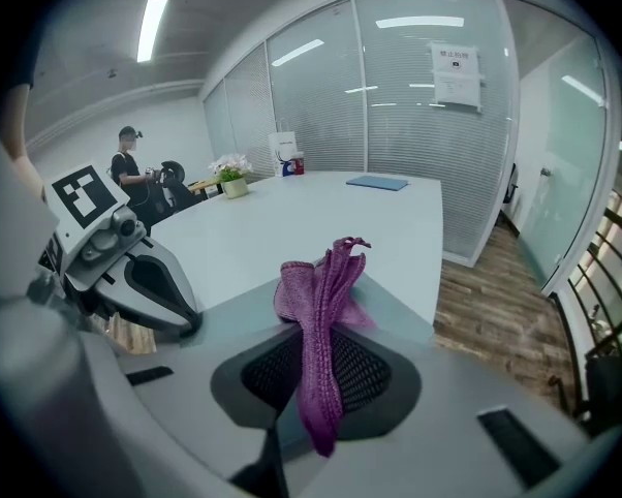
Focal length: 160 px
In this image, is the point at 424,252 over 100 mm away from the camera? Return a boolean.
True
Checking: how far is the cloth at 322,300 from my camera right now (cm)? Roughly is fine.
10 cm
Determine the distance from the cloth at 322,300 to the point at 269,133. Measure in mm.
2319 mm
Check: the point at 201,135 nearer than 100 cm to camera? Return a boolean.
False
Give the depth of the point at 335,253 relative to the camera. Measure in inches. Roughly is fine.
4 in
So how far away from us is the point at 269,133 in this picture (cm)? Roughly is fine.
174 cm
